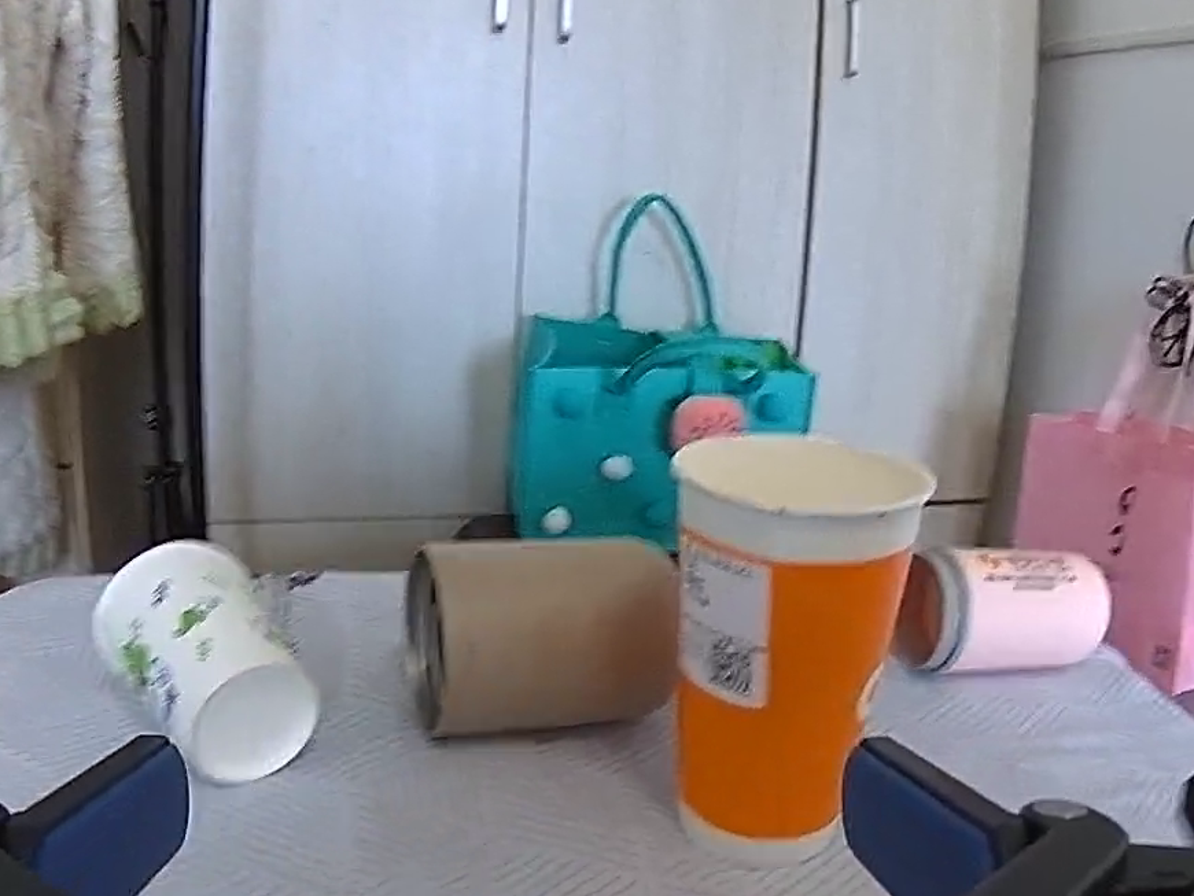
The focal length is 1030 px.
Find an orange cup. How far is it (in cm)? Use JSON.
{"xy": [800, 530], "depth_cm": 28.0}
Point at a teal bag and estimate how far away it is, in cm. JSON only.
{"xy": [601, 387], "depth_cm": 95.3}
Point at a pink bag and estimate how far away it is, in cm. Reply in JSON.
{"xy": [1120, 486], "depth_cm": 98.4}
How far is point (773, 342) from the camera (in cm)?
109.6
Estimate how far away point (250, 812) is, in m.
0.344
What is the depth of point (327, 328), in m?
1.083
